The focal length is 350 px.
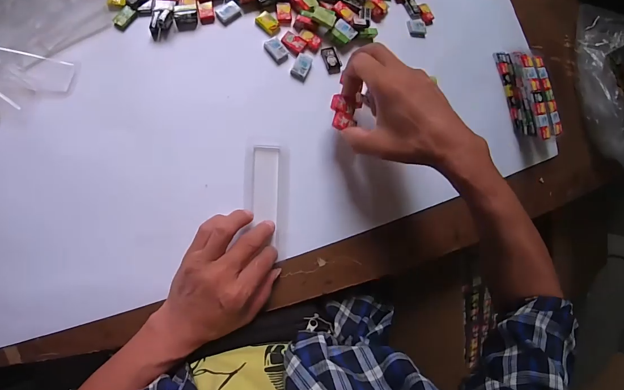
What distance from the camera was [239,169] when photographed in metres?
0.362

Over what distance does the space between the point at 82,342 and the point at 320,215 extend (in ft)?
1.037

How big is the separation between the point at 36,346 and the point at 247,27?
1.525 feet

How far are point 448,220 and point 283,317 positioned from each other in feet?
0.810

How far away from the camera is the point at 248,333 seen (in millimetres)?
349

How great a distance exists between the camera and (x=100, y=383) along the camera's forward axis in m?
0.270

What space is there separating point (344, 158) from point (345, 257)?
0.113 m

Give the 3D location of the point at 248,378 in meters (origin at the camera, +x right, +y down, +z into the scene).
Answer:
(-0.049, 0.156, 0.265)

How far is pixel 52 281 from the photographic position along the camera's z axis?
1.009 feet

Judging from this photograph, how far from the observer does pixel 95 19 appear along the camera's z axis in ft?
1.021

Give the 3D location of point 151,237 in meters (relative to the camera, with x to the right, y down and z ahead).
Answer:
(-0.170, 0.043, 0.342)

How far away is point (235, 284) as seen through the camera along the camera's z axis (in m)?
0.302

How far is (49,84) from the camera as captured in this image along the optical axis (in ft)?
0.994

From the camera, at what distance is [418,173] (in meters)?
0.421

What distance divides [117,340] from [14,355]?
16.1cm

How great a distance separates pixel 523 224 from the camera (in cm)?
29.8

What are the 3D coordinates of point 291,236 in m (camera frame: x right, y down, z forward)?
(-0.022, 0.045, 0.375)

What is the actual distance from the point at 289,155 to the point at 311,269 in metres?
0.129
